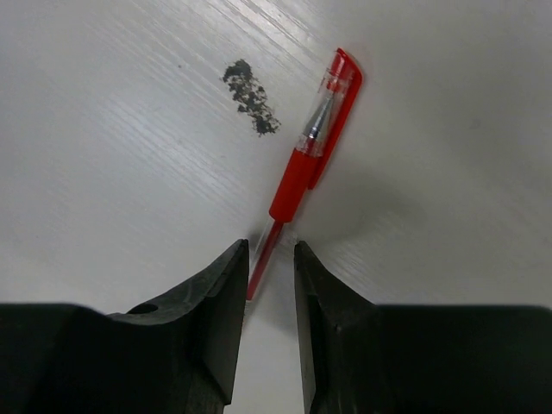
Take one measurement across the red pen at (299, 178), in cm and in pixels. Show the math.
True size ≈ 1.3 cm
Edge pixels: (284, 172), (315, 185)
Size in the image = √((315 - 284)² + (185 - 172)²) = 34 px
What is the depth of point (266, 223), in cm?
14.6
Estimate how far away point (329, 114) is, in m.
0.117
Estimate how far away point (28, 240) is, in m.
0.174
